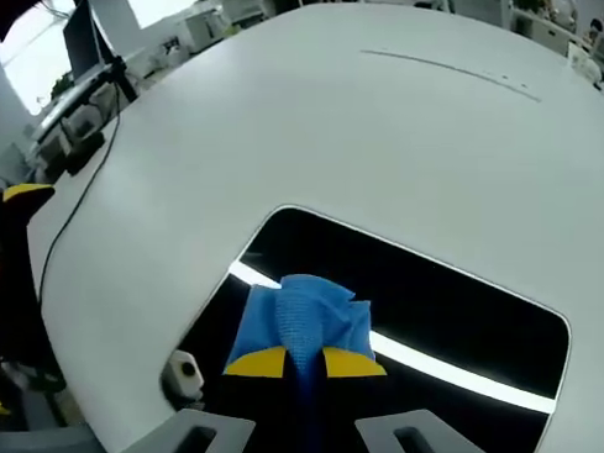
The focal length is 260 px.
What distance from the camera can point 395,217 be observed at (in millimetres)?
168

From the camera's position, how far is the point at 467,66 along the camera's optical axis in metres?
0.289

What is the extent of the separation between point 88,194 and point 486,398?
0.467 meters

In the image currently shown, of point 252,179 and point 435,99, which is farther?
point 435,99

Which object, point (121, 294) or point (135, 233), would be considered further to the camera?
point (135, 233)

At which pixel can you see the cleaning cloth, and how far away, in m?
(302, 314), 0.113 m

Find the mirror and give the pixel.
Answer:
(437,301)

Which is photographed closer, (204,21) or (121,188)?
(121,188)

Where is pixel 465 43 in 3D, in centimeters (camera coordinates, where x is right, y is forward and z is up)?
(33.8, 35.5, 37.6)

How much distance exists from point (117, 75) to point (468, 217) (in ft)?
3.008

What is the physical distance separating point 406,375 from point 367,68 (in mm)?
355

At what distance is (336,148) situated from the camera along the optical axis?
216mm

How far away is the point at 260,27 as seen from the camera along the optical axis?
607 millimetres

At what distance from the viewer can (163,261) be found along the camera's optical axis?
184 mm

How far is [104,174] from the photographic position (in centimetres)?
29.4

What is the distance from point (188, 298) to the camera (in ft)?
0.531

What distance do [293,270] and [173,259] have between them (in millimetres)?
98

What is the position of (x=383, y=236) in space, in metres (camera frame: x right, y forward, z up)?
(0.052, 0.161, -0.006)

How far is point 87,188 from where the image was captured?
285 mm
